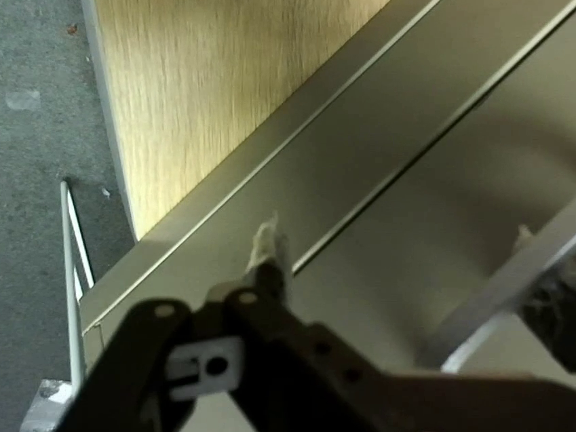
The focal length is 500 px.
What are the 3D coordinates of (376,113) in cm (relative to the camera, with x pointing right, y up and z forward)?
(4.4, 5.0, 24.3)

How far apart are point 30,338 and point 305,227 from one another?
141.6cm

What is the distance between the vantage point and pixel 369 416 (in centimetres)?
7.3

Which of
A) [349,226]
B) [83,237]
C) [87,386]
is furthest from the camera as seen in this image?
[83,237]

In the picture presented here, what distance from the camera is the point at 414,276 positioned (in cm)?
18.3

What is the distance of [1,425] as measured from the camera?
150.2 cm

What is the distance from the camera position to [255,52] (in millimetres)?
313

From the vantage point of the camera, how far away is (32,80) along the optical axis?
1.097 m

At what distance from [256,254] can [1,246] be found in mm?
1308

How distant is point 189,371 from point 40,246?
4.334 ft

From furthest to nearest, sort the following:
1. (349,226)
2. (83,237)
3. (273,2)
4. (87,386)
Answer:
(83,237) → (273,2) → (349,226) → (87,386)

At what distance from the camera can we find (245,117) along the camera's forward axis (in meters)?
0.332

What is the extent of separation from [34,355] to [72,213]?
505mm

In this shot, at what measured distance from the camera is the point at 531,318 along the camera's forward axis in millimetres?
149

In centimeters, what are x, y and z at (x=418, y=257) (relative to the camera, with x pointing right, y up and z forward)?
(4.9, -1.6, 18.6)

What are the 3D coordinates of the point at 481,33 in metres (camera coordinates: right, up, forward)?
(0.088, 0.083, 0.225)

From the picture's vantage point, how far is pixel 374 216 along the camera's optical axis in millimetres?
208

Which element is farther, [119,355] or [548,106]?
[548,106]

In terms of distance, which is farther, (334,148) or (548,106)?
(334,148)

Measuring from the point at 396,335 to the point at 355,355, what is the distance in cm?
9.0

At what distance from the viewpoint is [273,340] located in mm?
96

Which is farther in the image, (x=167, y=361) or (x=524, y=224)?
(x=524, y=224)
